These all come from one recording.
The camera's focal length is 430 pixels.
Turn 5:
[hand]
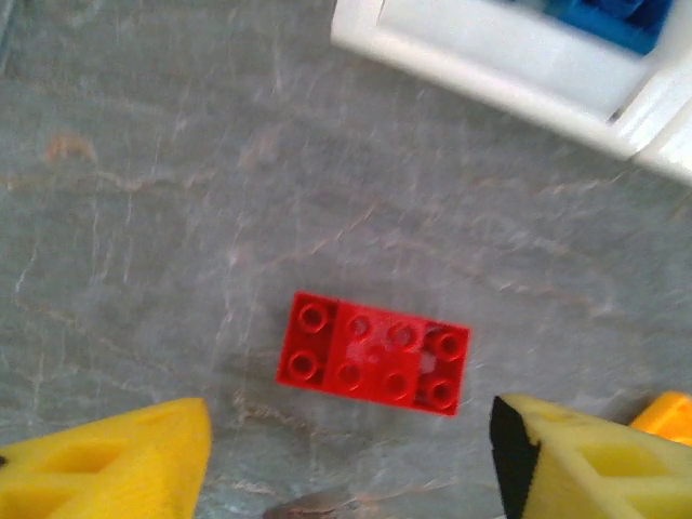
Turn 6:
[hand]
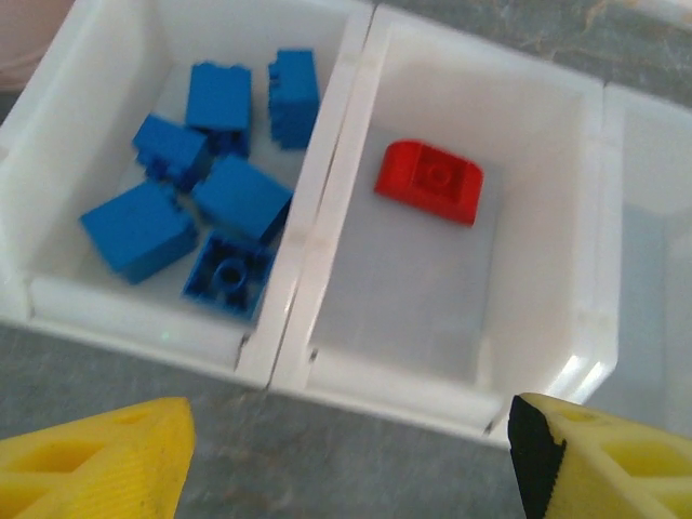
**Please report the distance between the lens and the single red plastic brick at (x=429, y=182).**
24.1 cm.

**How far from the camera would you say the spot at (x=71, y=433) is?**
7.4 cm.

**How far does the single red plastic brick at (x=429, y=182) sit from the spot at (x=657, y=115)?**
11.6 cm.

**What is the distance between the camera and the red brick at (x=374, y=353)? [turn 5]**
14.5 cm.

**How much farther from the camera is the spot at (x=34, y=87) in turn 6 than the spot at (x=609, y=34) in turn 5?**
2.1 cm.

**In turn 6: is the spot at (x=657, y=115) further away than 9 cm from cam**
Yes.

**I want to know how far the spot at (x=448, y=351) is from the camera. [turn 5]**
14.7 cm.

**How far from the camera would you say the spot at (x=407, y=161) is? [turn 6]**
24.1 cm.

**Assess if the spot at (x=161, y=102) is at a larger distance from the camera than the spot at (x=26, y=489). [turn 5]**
Yes.

